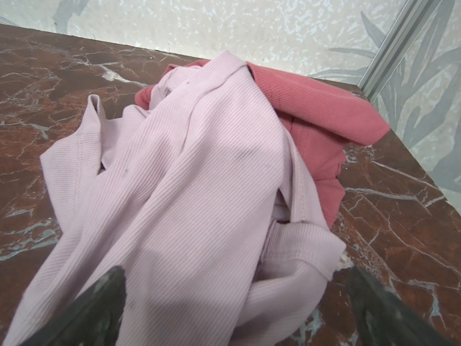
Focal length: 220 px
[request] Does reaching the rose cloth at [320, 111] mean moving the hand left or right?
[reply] Right
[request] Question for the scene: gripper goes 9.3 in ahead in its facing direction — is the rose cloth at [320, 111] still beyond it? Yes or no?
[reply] No
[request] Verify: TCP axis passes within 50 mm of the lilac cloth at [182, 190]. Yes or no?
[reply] Yes
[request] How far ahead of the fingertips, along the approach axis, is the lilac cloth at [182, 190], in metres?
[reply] ~0.036 m
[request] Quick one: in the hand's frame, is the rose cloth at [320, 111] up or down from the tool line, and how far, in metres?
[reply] Up: 0.035 m
